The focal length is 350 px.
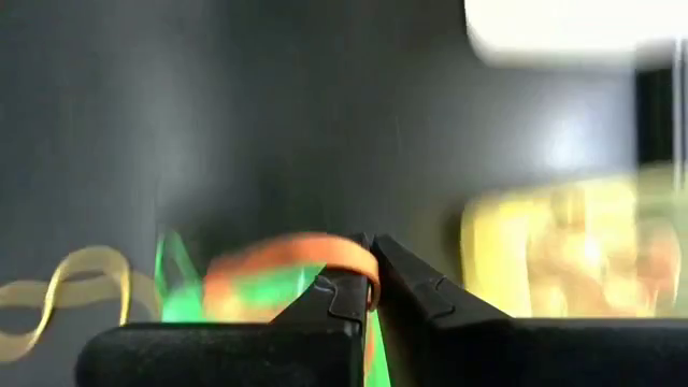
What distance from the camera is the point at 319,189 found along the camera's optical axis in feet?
0.718

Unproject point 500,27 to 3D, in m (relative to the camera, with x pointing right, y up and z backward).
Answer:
(0.113, 0.118, -0.249)

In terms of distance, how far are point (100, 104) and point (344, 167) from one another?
139 millimetres

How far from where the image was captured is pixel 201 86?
198mm

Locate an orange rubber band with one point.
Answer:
(290, 256)

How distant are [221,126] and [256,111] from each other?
0.022 meters

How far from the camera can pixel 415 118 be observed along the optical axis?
237mm

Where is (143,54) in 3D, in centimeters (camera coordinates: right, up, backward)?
(-10.9, 7.5, -19.0)

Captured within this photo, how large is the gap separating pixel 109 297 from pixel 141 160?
2.98 inches

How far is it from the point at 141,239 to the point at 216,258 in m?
0.041

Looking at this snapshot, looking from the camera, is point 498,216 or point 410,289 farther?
point 498,216

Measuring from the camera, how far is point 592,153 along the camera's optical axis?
28.2 cm

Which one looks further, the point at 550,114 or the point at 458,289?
the point at 550,114

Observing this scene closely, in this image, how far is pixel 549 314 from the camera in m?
0.242

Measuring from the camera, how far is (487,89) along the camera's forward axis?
0.252 meters

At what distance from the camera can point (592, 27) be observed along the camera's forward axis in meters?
0.268

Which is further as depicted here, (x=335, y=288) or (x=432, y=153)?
(x=432, y=153)

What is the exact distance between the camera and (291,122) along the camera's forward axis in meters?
0.213
